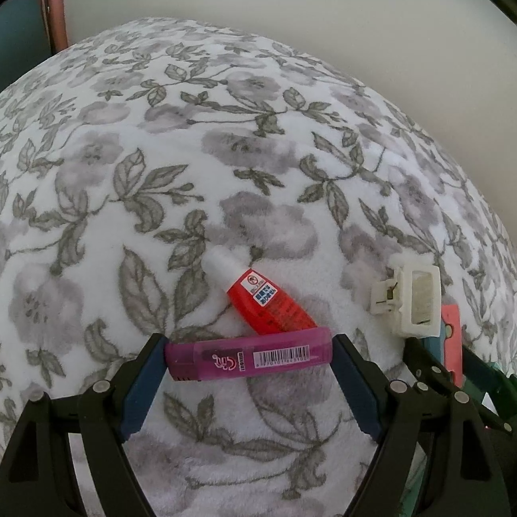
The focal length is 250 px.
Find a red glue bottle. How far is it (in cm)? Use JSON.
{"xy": [269, 310], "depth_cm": 12.3}
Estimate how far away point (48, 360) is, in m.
0.109
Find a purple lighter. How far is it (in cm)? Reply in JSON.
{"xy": [256, 356], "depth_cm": 10.6}
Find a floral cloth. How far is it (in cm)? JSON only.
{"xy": [163, 139], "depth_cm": 17.2}
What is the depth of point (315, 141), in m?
0.196
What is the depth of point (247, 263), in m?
0.150
